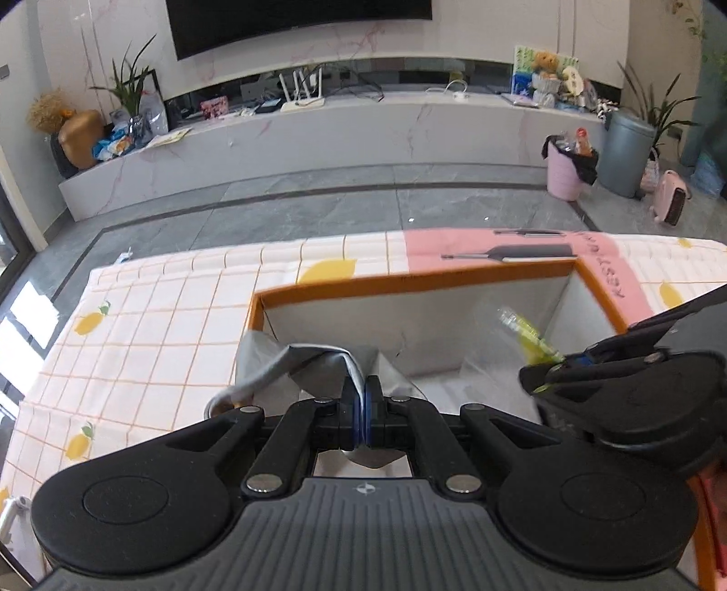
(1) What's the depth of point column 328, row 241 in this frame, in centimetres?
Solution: about 38.8cm
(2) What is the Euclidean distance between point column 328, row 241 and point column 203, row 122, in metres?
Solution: about 1.511m
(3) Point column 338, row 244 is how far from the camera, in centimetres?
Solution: about 38.4cm
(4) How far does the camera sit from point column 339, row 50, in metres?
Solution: about 1.253m
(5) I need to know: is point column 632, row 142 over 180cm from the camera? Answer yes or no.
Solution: no
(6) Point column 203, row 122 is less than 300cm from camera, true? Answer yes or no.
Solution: yes
